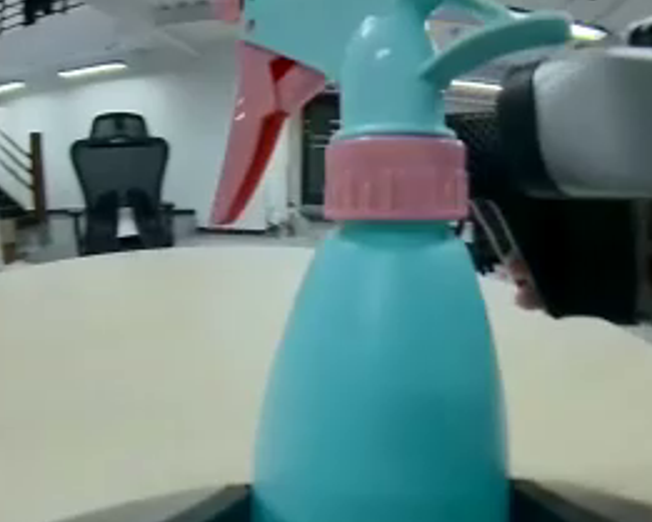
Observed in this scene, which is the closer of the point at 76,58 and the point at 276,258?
the point at 276,258

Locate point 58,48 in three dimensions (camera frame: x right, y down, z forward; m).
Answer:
(-4.045, -3.222, 4.830)

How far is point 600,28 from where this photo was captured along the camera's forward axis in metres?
2.65

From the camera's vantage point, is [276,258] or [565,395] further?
[276,258]

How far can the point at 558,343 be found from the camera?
349mm

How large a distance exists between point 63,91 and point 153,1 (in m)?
2.84

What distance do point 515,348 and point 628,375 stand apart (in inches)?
4.45

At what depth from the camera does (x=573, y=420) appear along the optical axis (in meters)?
0.22

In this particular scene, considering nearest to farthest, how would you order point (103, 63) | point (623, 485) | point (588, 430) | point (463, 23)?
point (623, 485) → point (588, 430) → point (463, 23) → point (103, 63)

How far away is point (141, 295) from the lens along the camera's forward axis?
49.2 cm

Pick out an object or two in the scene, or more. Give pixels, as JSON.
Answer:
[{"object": "pink collar", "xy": [393, 181]}]

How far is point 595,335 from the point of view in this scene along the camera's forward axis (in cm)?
36.3

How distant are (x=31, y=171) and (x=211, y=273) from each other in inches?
230.88

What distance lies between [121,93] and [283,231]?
3357 millimetres

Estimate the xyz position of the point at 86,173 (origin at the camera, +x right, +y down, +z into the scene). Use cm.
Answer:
(-126.5, -47.4, 185.1)

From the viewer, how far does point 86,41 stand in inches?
186.13

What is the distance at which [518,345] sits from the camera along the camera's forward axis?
13.67 inches

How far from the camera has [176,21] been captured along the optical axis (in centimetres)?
401.0
